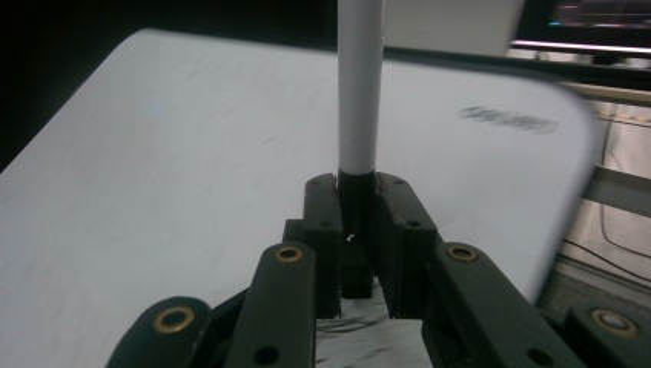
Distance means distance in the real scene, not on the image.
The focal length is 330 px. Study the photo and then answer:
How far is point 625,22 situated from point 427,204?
1439 millimetres

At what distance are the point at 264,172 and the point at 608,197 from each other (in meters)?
1.587

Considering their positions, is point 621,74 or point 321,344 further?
point 621,74

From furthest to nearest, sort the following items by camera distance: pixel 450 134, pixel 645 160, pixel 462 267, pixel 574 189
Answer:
1. pixel 645 160
2. pixel 450 134
3. pixel 574 189
4. pixel 462 267

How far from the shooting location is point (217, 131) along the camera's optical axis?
0.633 ft

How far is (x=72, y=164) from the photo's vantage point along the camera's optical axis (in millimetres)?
249

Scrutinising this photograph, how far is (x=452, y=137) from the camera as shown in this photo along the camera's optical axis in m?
0.129

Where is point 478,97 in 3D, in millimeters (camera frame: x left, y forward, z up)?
(-61, 133, 35)

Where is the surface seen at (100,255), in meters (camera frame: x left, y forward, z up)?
(0.123, 0.182, -0.040)

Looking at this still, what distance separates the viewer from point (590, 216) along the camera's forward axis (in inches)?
59.73

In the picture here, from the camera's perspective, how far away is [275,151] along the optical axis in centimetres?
16.5

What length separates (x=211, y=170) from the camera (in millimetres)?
177

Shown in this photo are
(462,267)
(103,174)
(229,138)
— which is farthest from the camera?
(103,174)

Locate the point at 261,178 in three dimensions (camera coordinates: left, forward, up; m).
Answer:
(0.030, 0.159, 0.002)

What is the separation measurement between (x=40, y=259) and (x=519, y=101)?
0.898 ft

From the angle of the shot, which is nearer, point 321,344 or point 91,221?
point 321,344

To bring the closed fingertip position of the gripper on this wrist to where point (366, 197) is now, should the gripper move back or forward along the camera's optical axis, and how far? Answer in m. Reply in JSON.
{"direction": "back", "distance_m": 0.019}

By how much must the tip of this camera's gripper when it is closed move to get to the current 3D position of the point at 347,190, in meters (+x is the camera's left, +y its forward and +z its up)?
(0.002, -0.019, 0.005)

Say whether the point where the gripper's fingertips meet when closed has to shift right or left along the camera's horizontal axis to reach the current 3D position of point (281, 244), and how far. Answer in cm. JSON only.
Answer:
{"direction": "left", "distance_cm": 1.8}

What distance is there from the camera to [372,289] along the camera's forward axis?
0.305 feet

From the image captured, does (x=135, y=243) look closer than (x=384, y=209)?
No

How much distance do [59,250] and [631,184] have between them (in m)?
1.647

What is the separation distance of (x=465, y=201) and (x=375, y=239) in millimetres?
43

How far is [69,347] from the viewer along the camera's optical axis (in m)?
0.157

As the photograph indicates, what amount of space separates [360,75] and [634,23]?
1476 mm

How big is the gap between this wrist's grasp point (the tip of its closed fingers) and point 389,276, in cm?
3.7

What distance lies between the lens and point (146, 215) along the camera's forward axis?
182 millimetres
